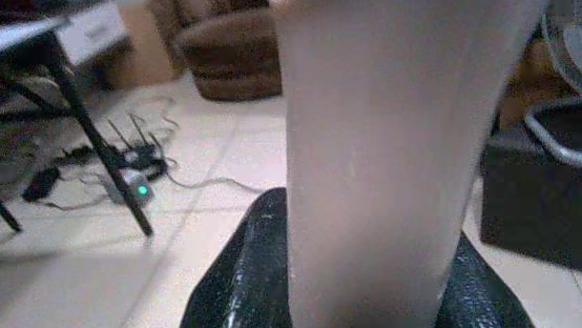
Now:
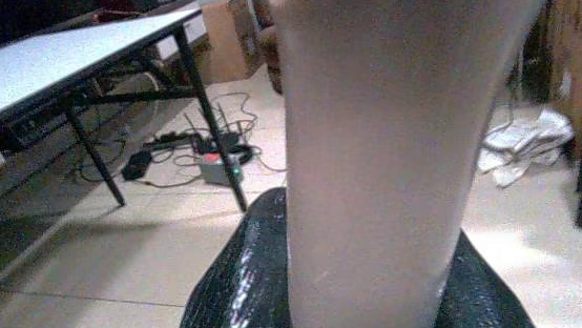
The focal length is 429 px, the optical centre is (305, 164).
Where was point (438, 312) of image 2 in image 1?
on the gripper
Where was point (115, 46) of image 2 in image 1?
out of view
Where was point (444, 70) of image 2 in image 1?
on the gripper
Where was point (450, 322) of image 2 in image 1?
on the gripper
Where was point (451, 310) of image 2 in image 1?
on the gripper
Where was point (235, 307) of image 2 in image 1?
on the gripper
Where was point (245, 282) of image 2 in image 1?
on the gripper
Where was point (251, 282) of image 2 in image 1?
on the gripper
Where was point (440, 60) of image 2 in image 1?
on the gripper
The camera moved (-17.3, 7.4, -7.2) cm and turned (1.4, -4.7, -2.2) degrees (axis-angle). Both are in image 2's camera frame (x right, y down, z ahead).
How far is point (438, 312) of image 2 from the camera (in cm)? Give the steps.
Same point in image 1: it moves with the camera, so can't triangulate
Depth: about 6.0 cm
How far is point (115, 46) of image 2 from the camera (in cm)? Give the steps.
Same point in image 1: out of view, so can't triangulate
Depth: about 90.9 cm
